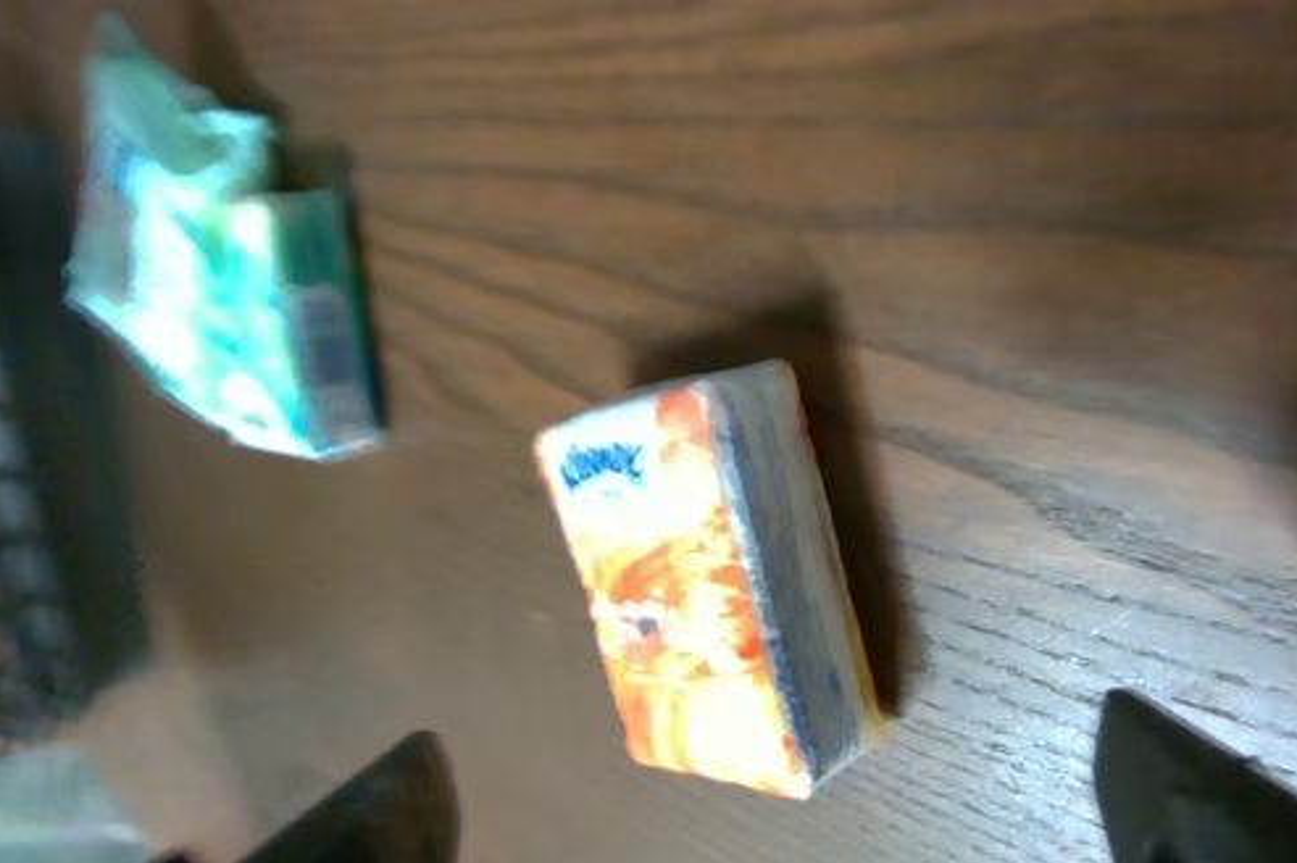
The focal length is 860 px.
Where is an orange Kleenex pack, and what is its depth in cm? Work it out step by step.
Pixel: (680, 472)
Endpoints: (658, 388), (761, 791)
Size in pixels = sqrt((761 - 658)^2 + (791 - 388)^2) = 416 px
Actual size ≈ 7.3 cm
Distance from the camera = focal length * actual size / size in pixels = 860 * 7.3 / 416 = 15.1 cm
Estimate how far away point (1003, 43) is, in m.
0.121
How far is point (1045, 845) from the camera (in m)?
0.146
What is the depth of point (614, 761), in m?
0.224
